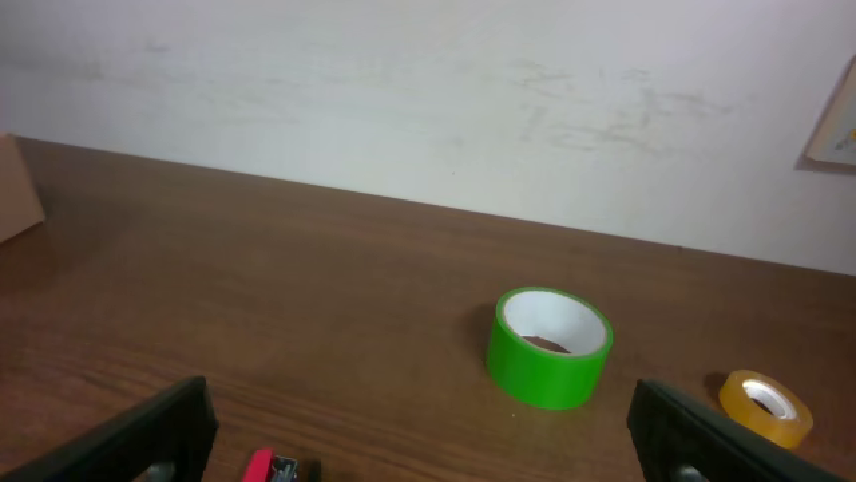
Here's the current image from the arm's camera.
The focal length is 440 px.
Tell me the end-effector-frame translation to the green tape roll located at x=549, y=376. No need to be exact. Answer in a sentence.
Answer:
The fingertips will meet the green tape roll located at x=549, y=376 after a gripper-frame move of 88 mm right, 145 mm down and 168 mm forward.
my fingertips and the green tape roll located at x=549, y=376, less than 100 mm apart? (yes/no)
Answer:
No
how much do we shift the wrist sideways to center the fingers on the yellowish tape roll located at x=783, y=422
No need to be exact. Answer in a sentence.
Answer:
The off-center distance of the yellowish tape roll located at x=783, y=422 from the gripper centerline is 256 mm right.
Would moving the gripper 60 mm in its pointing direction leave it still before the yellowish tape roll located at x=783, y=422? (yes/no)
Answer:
Yes
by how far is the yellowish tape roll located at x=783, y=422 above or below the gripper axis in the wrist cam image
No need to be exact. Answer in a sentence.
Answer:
Looking through the wrist camera, the vertical separation between the gripper's forward line and the yellowish tape roll located at x=783, y=422 is 175 mm down.
